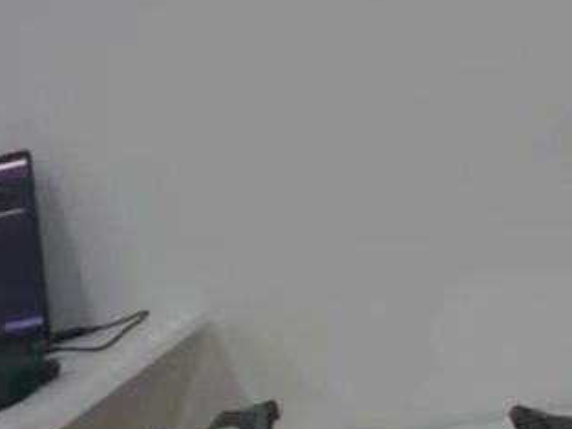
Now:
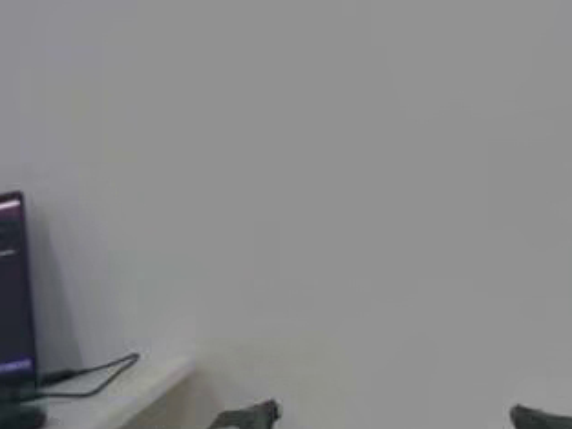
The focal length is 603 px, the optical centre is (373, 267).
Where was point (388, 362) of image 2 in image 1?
[395, 317]
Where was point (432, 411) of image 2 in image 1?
[438, 365]
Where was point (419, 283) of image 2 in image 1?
[425, 239]
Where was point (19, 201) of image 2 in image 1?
[26, 160]
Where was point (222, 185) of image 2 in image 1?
[228, 142]
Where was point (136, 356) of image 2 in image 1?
[145, 313]
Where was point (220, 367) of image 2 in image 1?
[229, 324]
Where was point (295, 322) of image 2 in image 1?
[302, 278]
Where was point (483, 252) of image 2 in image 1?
[489, 207]
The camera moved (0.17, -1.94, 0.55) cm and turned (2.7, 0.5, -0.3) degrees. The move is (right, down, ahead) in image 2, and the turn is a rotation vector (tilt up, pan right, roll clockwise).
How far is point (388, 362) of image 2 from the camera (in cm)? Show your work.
Same point in image 1: (395, 317)
Lens distortion: small
Without the rotation = (395, 317) rotated by (-2.7, -0.5, 0.3) degrees = (389, 346)
Parallax in y = 346 - 362 = -16 px
Pixels from centre = 346 - 267 = 79 px
Depth = (focal length · move down - pixels from centre · move ahead) / parallax = (603 · (-1.94) - 79 · 0.55) / (-16) = (-1169.82 - 43.45) / (-16) = -1213.27 / (-16) = 75.8 cm
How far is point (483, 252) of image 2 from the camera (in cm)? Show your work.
Same point in image 1: (489, 207)
Lens distortion: small
Without the rotation = (489, 207) rotated by (-2.7, -0.5, 0.3) degrees = (483, 236)
Parallax in y = 236 - 252 = -16 px
Pixels from centre = 236 - 267 = -31 px
Depth = (focal length · move down - pixels from centre · move ahead) / parallax = (603 · (-1.94) - (-31) · 0.55) / (-16) = (-1169.82 - (-17.05)) / (-16) = -1152.77 / (-16) = 72.0 cm
